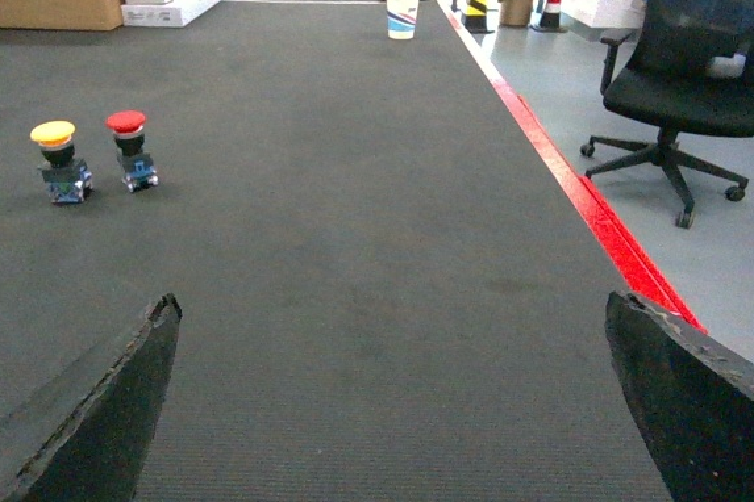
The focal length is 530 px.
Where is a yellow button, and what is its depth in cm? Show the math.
Position in the image: (53, 133)
Endpoints: (30, 134), (71, 134)
Size in pixels = 71 − 30 = 41 px
Real size ≈ 3.8 cm
Depth = focal length × real size / size in pixels = 530 × 3.8 / 41 = 49.1 cm
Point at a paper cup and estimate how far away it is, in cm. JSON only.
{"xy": [402, 3], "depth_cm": 107.2}
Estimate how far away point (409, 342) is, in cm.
38.1
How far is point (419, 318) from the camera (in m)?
0.403
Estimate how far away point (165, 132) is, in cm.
69.2
